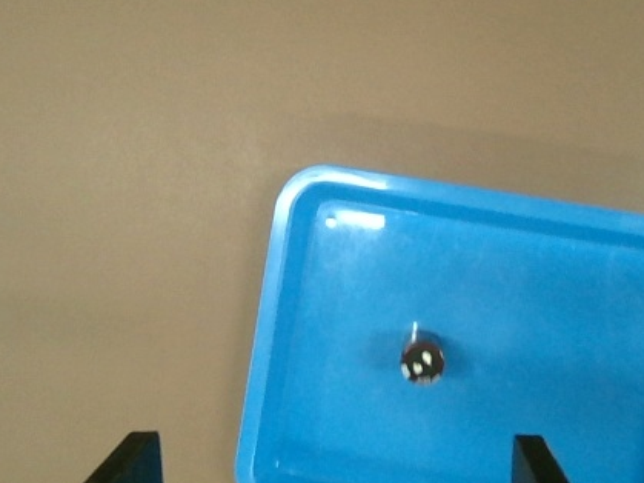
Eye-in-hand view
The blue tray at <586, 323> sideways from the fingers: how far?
right 16.8 cm
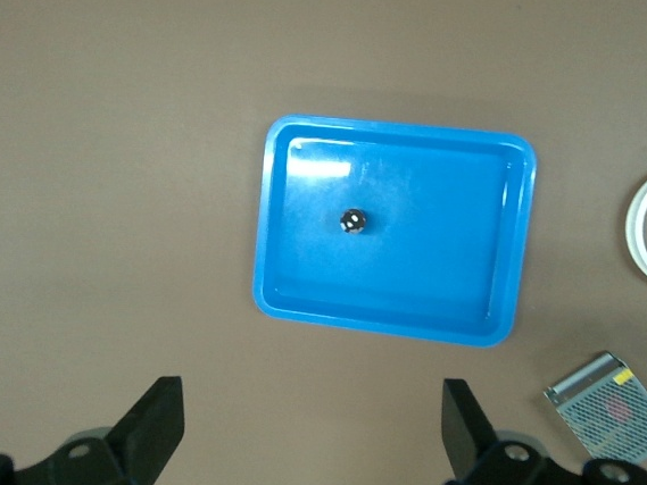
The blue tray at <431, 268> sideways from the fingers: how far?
right 12.9 cm
